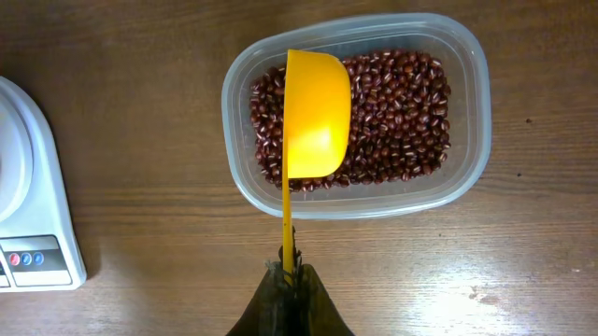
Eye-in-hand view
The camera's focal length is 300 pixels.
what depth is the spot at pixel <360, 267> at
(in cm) About 27.2 cm.
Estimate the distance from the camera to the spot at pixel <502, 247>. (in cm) About 25.2 cm.
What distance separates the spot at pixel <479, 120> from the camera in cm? About 17.4 cm.
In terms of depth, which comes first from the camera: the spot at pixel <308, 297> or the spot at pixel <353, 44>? The spot at pixel <308, 297>.
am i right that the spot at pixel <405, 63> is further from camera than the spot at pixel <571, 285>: Nope.
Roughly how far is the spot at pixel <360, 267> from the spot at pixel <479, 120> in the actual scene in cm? About 16.0 cm.
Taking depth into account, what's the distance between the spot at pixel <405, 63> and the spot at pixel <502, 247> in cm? About 17.7 cm.
